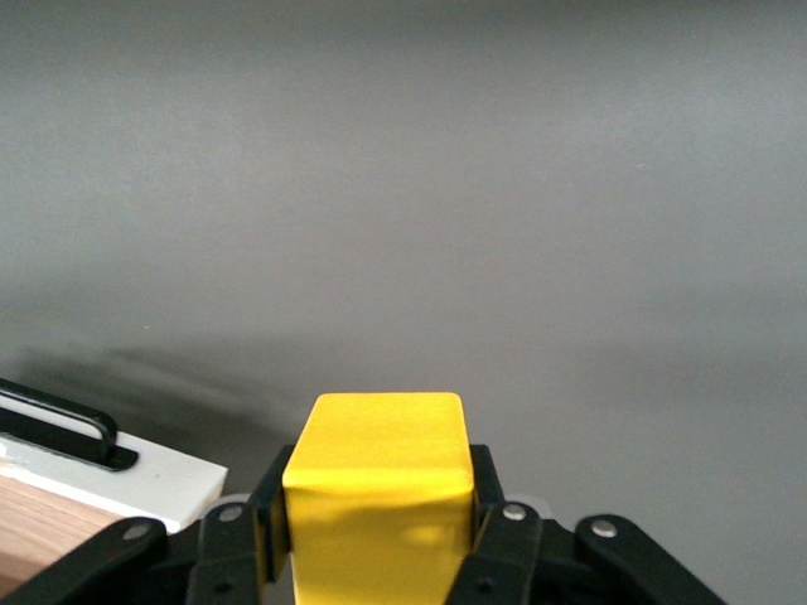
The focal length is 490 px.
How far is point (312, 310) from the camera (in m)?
0.500
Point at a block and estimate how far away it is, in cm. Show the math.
Position in the image: (380, 493)
Opposite edges: (285, 498), (477, 498)
Apparent span = 477 - 285 = 192 px
Physical span ≈ 4.8 cm
Depth = focal length · physical span / apparent span = 490 · 4.8 / 192 = 12.2 cm
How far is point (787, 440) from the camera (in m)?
0.498
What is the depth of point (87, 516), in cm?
38.5
